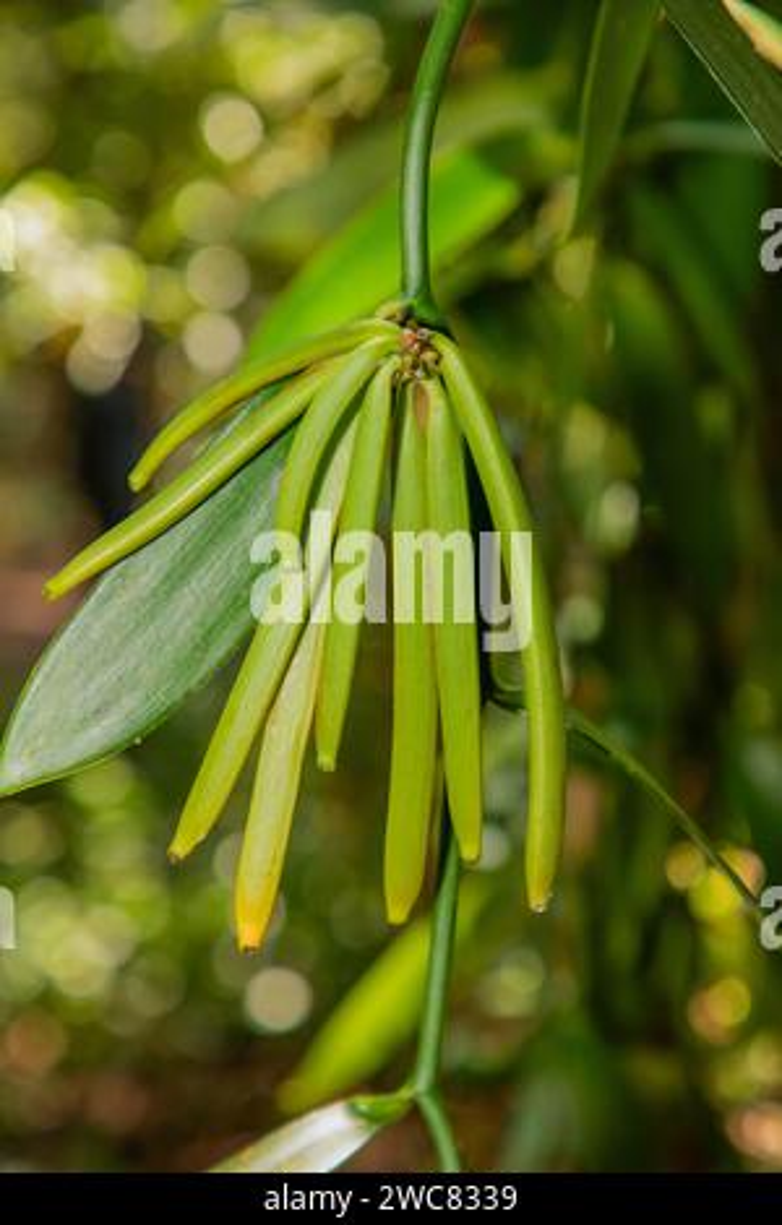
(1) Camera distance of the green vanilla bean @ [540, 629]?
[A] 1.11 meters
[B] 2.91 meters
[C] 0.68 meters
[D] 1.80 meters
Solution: [C] 0.68 meters
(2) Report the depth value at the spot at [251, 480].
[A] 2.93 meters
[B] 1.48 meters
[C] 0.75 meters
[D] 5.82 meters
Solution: [C] 0.75 meters
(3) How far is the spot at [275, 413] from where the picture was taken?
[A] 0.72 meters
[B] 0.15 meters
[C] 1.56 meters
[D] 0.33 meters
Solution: [A] 0.72 meters
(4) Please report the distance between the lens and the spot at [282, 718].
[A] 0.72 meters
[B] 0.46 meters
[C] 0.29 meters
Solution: [A] 0.72 meters
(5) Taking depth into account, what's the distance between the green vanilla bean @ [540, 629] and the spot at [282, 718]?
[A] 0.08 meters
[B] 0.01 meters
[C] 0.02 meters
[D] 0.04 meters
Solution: [A] 0.08 meters
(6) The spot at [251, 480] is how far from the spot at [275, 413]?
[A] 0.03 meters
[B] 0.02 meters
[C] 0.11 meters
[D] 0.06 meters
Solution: [A] 0.03 meters
